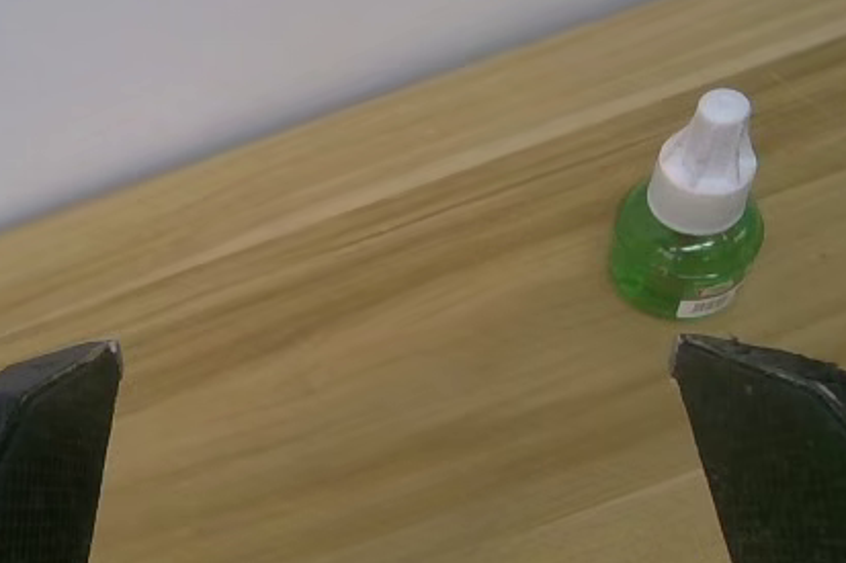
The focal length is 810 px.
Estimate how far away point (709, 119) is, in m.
0.225
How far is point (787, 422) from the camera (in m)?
0.079
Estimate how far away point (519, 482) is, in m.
0.253
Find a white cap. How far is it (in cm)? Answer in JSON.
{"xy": [689, 213], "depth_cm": 24.4}
